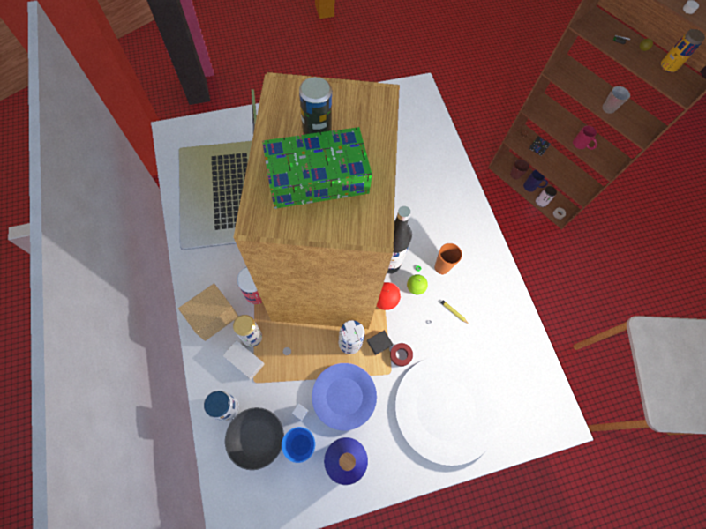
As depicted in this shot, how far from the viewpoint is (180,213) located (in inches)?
52.30

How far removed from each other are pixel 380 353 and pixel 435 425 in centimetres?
22.9

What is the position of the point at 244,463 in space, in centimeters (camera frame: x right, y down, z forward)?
(-25.9, 47.4, 106.4)

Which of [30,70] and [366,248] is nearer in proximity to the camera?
[366,248]

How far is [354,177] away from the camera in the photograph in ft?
2.43

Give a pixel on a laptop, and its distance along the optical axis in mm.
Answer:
(211, 190), 1363 mm

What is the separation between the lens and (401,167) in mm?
1443

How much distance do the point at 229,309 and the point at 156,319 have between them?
0.37 metres

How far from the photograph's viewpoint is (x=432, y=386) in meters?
1.18

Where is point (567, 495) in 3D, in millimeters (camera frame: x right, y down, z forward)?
(940, 1013, 1955)

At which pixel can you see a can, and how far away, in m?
[247, 330], 1.079 m

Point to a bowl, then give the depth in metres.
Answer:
(254,438), 1.109 metres

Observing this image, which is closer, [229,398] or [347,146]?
[347,146]

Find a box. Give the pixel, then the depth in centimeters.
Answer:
(208, 312), 113.5 centimeters

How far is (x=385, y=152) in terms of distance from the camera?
835mm

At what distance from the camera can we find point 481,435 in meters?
1.13

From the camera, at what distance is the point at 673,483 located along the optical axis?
199.5cm

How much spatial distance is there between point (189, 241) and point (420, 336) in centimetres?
71.5

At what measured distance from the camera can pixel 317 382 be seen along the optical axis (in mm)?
1153

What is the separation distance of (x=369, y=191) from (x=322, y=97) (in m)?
0.18

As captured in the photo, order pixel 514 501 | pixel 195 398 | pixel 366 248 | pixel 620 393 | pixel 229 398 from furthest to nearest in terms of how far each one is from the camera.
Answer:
1. pixel 620 393
2. pixel 514 501
3. pixel 195 398
4. pixel 229 398
5. pixel 366 248
